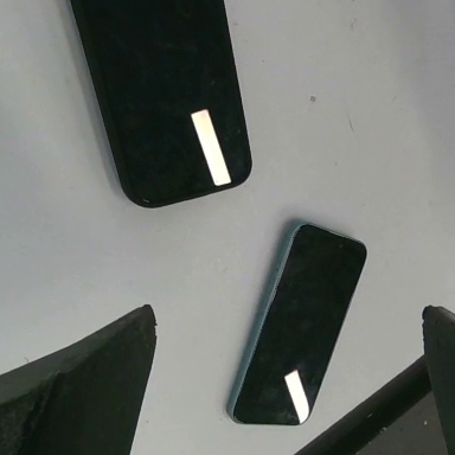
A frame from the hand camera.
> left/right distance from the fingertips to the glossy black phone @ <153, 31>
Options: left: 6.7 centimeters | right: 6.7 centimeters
left: 6.7 centimeters
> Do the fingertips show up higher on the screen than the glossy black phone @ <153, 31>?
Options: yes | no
no
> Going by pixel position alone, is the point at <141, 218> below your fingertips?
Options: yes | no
no
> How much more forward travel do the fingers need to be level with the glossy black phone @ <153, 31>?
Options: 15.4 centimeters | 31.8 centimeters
15.4 centimeters
